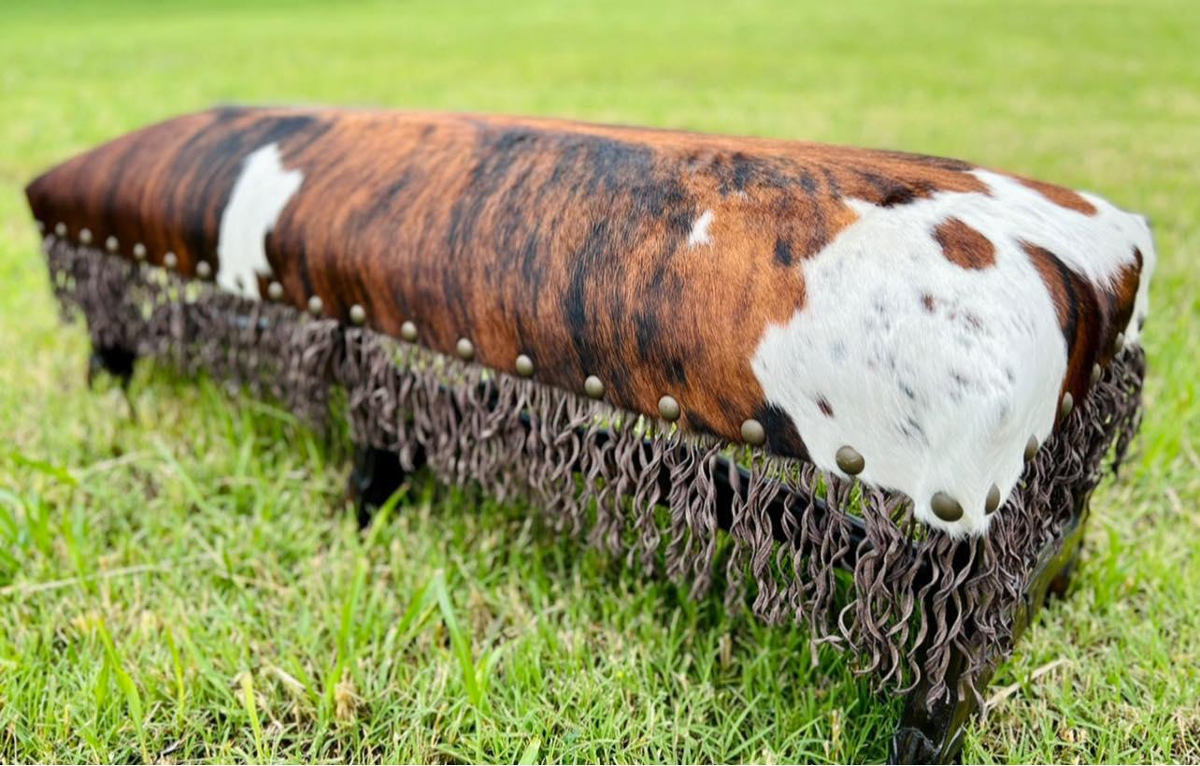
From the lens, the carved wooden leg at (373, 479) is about one hundred fifty-seven centimetres away.
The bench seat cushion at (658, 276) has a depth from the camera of one hundred sixteen centimetres.
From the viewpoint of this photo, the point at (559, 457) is one hundred twenty-nine centimetres away.
